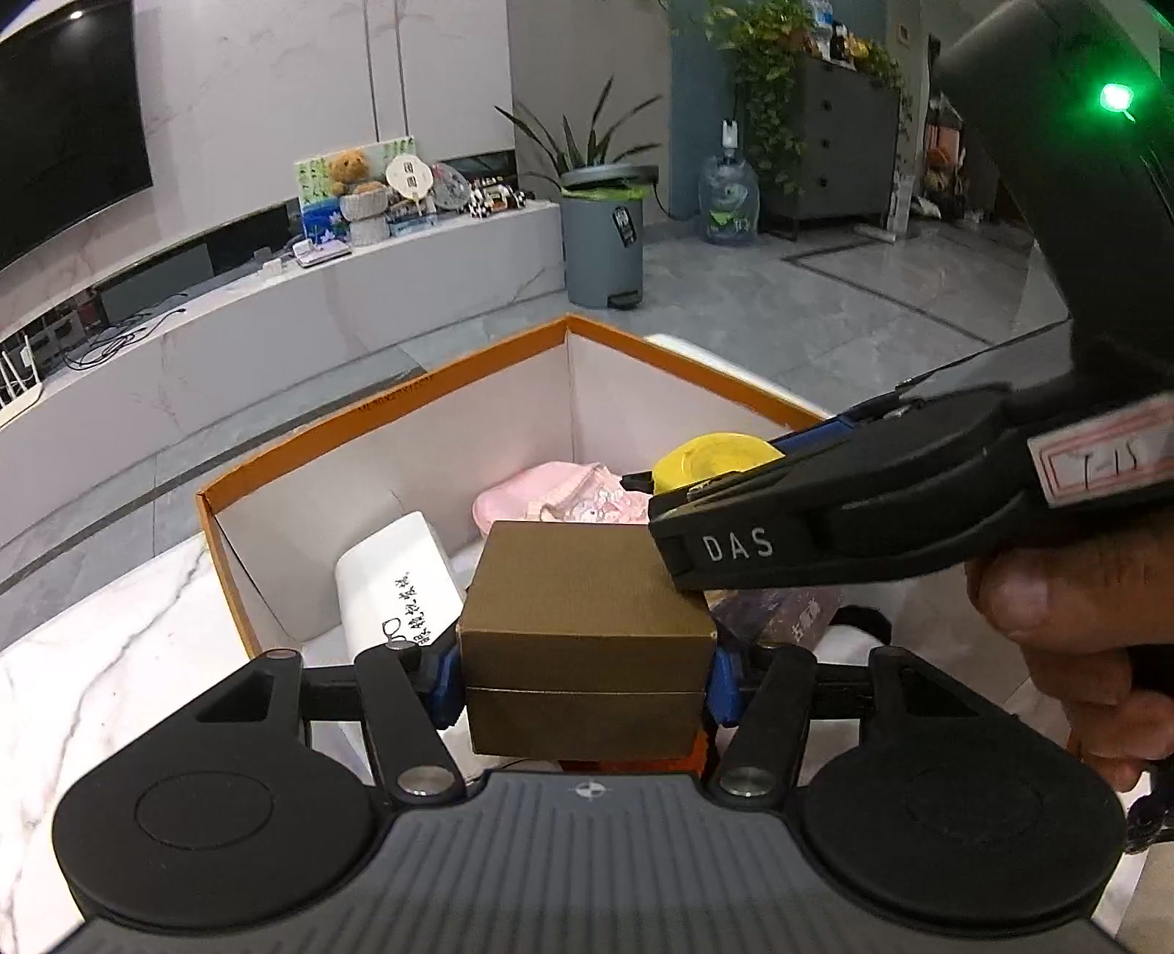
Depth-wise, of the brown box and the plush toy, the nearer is the brown box.
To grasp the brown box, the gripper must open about 54 mm.
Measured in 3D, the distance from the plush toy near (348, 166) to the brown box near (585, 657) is 1631 mm.
